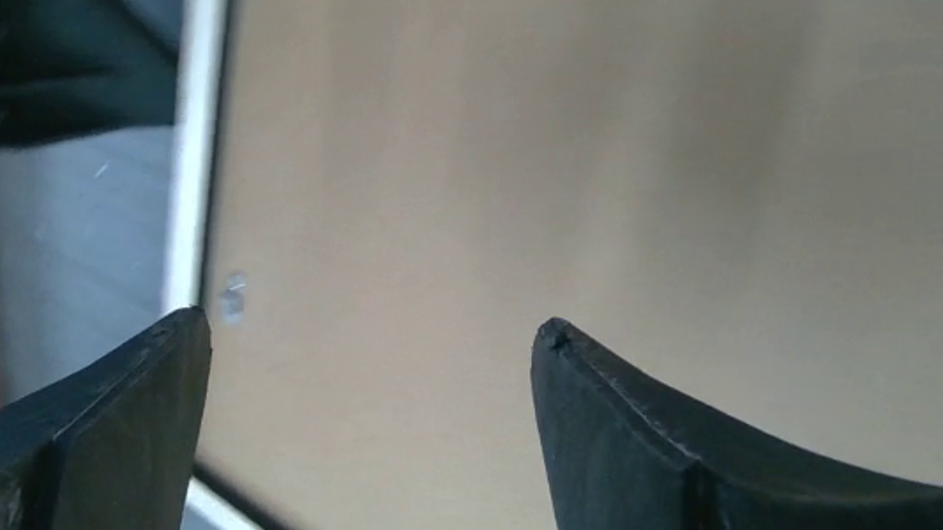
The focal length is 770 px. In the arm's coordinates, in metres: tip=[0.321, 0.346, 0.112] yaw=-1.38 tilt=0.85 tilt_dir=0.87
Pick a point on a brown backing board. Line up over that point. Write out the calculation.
Brown backing board: pixel (680, 83)
Spot straight below the gripper: (562, 239)
Error right in the picture ≈ 0.030 m
Error up in the picture ≈ 0.046 m
Picture right, in the arm's axes = (cos(yaw), sin(yaw)) = (cos(-1.38), sin(-1.38)) = (0.190, -0.982)
Picture up, in the arm's axes = (-sin(yaw), cos(yaw)) = (0.982, 0.190)
Move = error right × picture right + error up × picture up = 0.030 × (0.190, -0.982) + 0.046 × (0.982, 0.190) = (0.051, -0.021) m
New position = tip + move = (0.321, 0.346) + (0.051, -0.021) = (0.372, 0.325) m
Distance to move = √(0.051² + (-0.021)²) = 0.055 m
Already lined up (within 0.02 m)? 0.055 ≥ 0.02, so no
